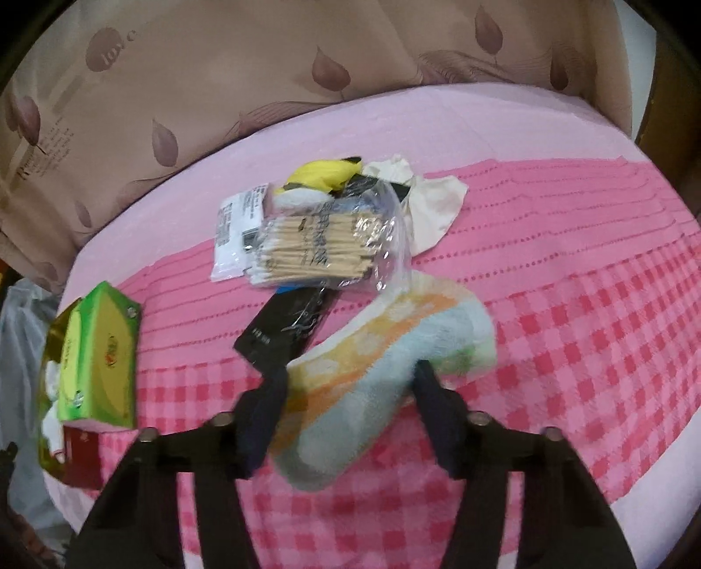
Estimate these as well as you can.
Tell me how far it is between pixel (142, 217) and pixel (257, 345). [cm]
32.3 centimetres.

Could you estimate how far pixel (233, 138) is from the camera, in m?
0.329 metres.

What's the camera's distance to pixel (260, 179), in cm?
24.2 centimetres.

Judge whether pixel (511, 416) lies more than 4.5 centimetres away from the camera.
Yep.

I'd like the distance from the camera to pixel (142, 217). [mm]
297 millimetres.

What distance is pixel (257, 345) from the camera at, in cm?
15.0 centimetres.

